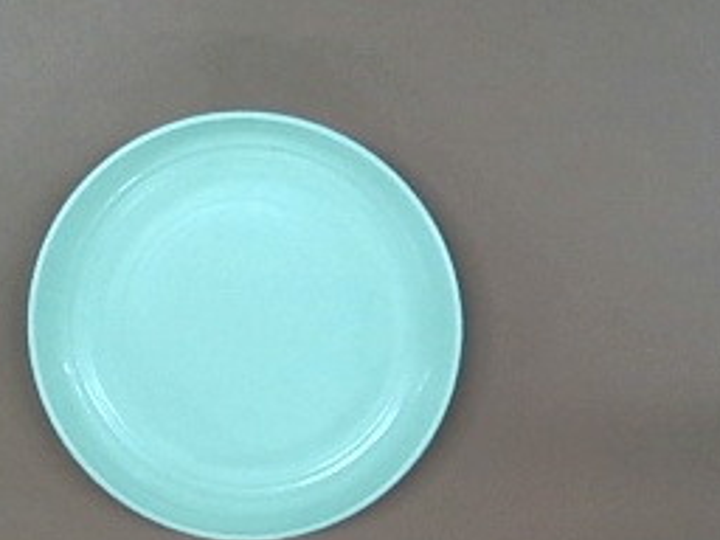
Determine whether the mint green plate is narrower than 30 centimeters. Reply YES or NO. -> YES
